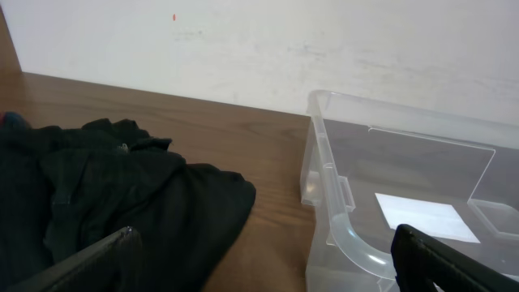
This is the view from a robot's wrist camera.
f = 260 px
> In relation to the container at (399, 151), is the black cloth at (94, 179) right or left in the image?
left
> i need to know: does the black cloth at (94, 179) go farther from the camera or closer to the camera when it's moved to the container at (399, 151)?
farther
